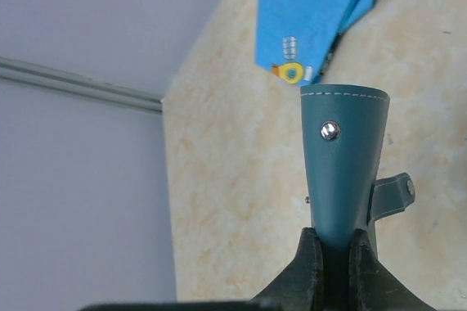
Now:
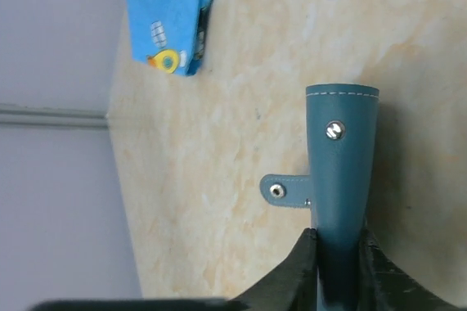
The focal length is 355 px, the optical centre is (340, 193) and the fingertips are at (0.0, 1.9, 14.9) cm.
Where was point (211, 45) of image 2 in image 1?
[337, 66]
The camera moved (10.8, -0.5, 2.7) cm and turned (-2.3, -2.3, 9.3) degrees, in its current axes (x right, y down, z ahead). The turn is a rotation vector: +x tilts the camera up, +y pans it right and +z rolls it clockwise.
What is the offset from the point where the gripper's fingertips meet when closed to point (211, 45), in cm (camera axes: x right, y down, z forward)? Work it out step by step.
In image 1: (337, 66)
Lens distortion: small
Corrected for the turn = (337, 66) rotated by (2.3, 2.3, -9.3) degrees = (329, 51)
Parallax in x = 329 − 211 = 118 px
Pixels from centre = 329 − 340 = -11 px
Depth = (focal length × move right − pixels from centre × move ahead) ÷ parallax = (355 × 10.8 − (-11) × 2.7) ÷ 118 = (3834 − (-29.7)) ÷ 118 = 3863.7 ÷ 118 = 32.7 cm
Right of the camera ≈ -12.0 cm
Down from the camera ≈ -13.8 cm
From the fingertips = (right, down, depth) − fingertips = (-12.0, -13.8, 32.7) − (0.0, 1.9, 14.9) = (-12.0, -15.7, 17.8) cm
Between the fingers? no
